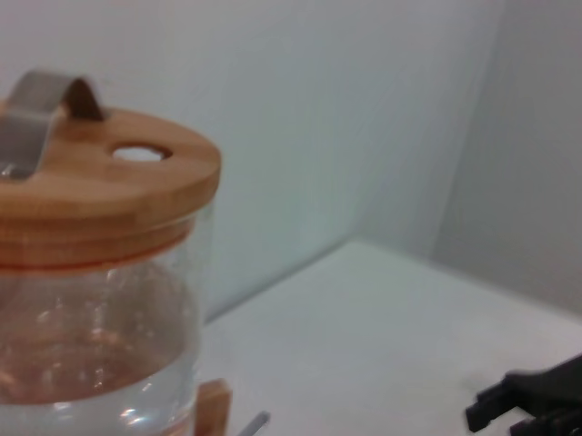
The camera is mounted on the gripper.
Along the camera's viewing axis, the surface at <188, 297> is 0.632 metres out.
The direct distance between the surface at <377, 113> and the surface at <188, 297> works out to 0.429 metres.
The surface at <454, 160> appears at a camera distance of 1.238 metres.
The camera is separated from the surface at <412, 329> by 0.744 metres.
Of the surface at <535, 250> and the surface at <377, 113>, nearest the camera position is the surface at <377, 113>.
